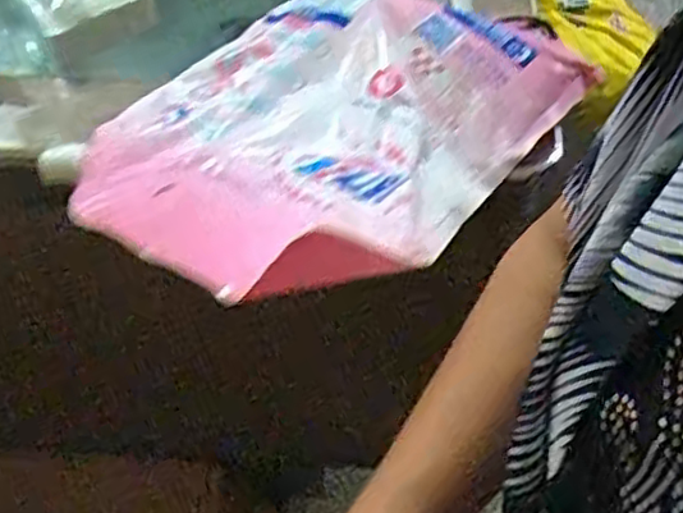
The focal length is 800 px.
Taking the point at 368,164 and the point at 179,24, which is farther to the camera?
the point at 179,24

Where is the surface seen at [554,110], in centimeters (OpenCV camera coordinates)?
(14.0, -9.6, 52.6)

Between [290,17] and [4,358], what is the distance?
1.745 feet

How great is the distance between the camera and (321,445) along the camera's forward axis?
3.064 feet

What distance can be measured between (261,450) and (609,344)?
70.5 centimetres

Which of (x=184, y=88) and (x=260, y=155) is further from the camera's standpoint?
(x=184, y=88)

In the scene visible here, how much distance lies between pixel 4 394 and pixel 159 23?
0.446 metres

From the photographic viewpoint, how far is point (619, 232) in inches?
10.61

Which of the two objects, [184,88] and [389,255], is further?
[184,88]

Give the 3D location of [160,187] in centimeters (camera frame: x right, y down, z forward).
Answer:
(-10.5, -4.0, 46.6)

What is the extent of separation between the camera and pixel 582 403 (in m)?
0.286

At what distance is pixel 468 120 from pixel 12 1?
0.388m

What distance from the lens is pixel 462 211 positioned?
0.478 meters

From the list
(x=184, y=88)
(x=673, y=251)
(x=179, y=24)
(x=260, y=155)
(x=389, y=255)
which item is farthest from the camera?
(x=179, y=24)

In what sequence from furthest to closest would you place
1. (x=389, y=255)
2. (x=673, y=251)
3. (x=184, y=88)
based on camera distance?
(x=184, y=88)
(x=389, y=255)
(x=673, y=251)

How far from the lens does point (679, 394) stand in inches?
9.81

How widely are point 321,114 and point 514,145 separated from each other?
125 millimetres

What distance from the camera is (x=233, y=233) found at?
44.0 cm

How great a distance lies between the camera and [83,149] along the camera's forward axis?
1.669 ft

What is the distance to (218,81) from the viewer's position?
53.9 centimetres

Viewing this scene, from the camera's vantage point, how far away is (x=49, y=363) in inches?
33.54

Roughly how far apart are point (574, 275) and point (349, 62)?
277 mm

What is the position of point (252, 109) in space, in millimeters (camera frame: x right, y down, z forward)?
(-57, -95, 515)
